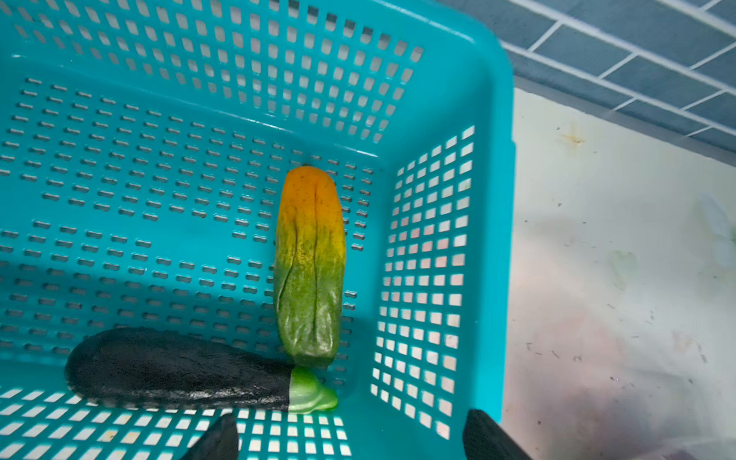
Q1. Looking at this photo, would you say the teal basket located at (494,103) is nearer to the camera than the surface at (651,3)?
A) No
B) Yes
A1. B)

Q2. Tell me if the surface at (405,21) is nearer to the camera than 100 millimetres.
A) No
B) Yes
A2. A)

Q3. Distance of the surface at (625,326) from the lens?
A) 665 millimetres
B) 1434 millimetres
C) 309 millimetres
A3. C)

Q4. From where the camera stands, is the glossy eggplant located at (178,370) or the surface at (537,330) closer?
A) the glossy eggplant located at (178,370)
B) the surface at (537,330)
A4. A)

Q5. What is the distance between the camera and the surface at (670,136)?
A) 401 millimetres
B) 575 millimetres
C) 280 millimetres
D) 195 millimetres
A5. A)

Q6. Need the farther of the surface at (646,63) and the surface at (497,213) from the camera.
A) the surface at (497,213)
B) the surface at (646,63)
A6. B)

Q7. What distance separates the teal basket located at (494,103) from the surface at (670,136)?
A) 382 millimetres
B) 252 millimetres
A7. A)

